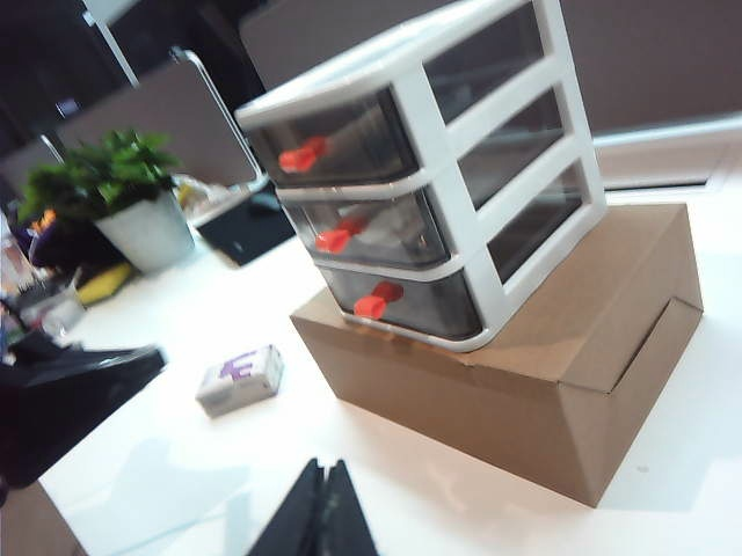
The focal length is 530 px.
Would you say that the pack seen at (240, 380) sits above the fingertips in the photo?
Yes
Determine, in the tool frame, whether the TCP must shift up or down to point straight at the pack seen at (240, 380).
Down
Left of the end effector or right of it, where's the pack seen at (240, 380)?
Left
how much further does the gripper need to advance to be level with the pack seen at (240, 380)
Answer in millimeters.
305 mm
